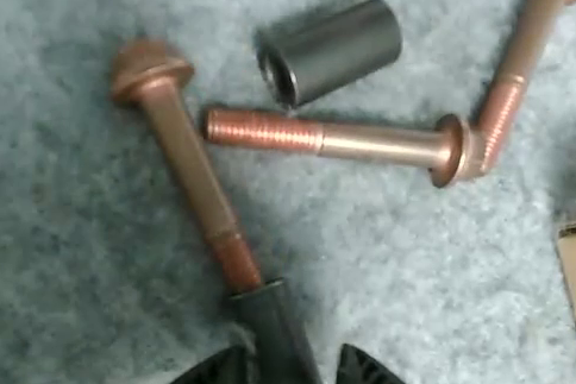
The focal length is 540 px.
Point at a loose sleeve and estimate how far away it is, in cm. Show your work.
Location: (330, 49)
Edges: (261, 74), (398, 26)
Size in pixels = √((398 − 261)² + (74 − 26)²) = 145 px
Physical size ≈ 3.6 cm
Depth = focal length × physical size / size in pixels = 540 × 3.6 / 145 = 13.4 cm
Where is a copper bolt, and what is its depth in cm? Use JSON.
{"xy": [186, 156], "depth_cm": 12.1}
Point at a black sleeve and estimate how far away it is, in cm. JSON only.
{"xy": [282, 358], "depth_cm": 11.3}
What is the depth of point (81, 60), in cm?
12.2
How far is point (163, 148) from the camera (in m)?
0.122
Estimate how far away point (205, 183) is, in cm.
12.3
